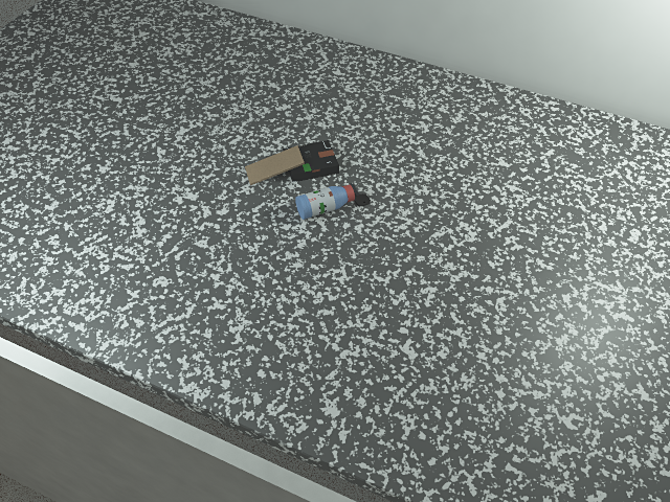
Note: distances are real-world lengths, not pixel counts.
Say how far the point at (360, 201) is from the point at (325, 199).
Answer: About 79 mm.
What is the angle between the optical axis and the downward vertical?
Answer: About 39 deg.
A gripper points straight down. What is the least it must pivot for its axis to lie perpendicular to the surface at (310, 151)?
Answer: About 0 deg.
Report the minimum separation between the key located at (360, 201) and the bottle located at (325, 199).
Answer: About 6 mm.
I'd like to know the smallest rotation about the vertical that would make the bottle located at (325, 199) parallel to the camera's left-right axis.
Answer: About 23 deg.
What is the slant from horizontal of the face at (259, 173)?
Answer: About 15 deg.
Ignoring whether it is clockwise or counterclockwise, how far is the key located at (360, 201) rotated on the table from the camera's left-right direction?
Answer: About 64 deg.
